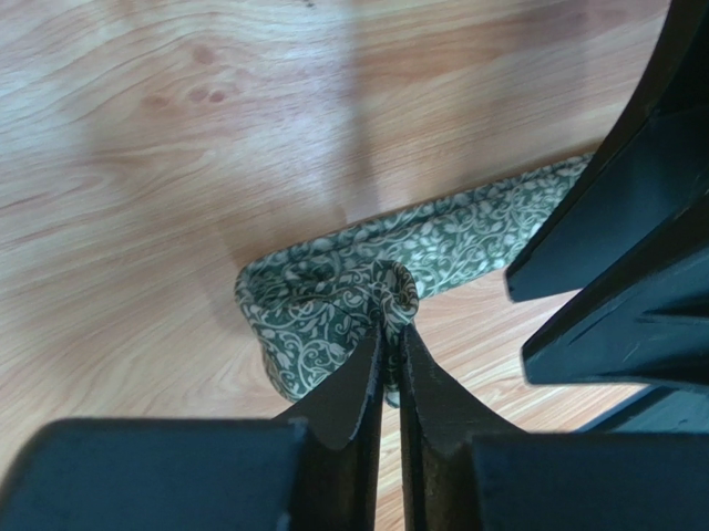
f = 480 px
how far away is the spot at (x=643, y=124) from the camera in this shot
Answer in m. about 0.129 m
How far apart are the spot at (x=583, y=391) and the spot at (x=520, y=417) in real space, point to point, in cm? about 5.4 cm
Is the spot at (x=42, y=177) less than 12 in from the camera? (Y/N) Y
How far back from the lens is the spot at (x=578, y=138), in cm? about 20.6 cm
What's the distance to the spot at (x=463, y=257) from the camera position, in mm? about 192 mm
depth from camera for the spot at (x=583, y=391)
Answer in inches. about 11.9 in
